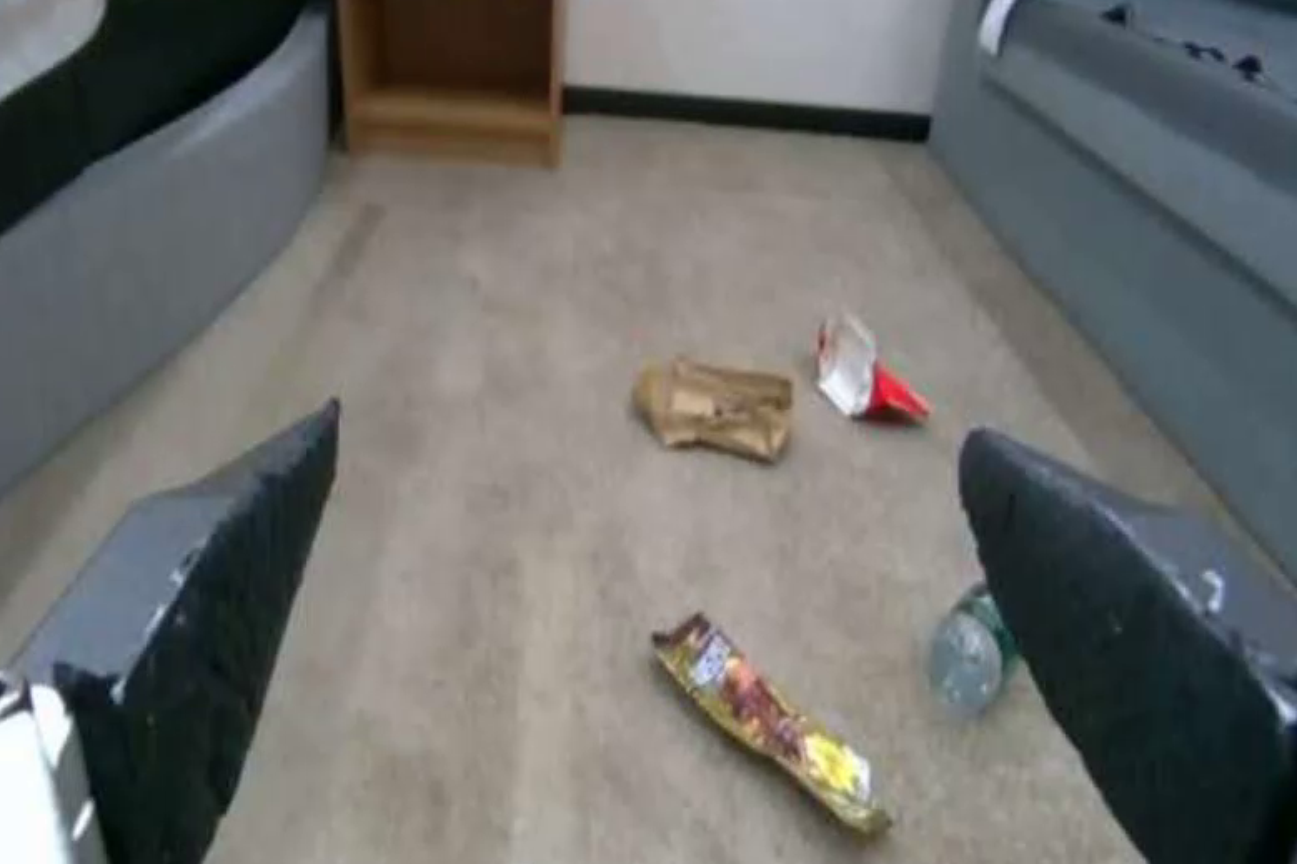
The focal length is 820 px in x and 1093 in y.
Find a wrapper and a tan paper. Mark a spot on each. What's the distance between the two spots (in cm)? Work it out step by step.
Wrapper: at (695, 651), depth ≈ 69.3 cm
Tan paper: at (733, 410), depth ≈ 92.9 cm
Gap across the image ≈ 18.1 cm
Depth gap = 92.9 - 69.3 = 23.6 cm
Total distance = √(gap across the image² + depth gap²) = √(18.1² + 23.6²) = 29.7 cm
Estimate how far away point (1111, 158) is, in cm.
108.8
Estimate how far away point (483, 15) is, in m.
1.743
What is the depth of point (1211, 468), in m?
0.906
